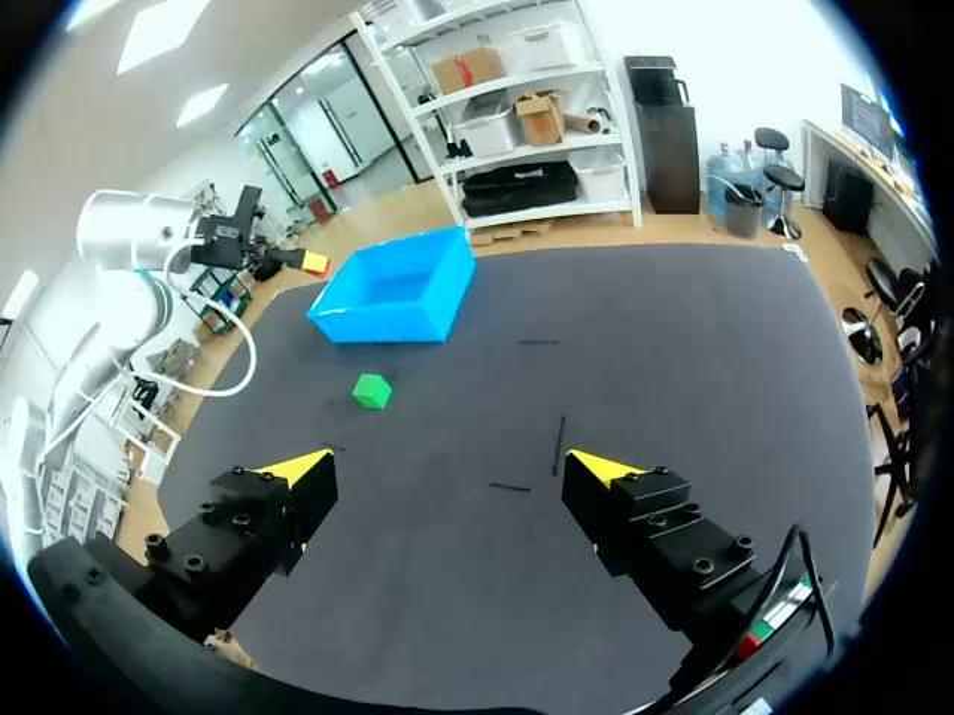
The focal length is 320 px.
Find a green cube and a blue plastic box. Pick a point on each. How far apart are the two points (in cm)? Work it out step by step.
Green cube: at (373, 391), depth ≈ 35.5 cm
Blue plastic box: at (398, 289), depth ≈ 52.5 cm
Gap in the image plane ≈ 14.9 cm
Depth gap = 52.5 − 35.5 = 17.0 cm
Distance = √(gap in the image plane² + depth gap²) = √(14.9² + 17.0²) = 22.6 cm
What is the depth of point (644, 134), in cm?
124.2
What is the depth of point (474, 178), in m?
1.85
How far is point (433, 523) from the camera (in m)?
0.25
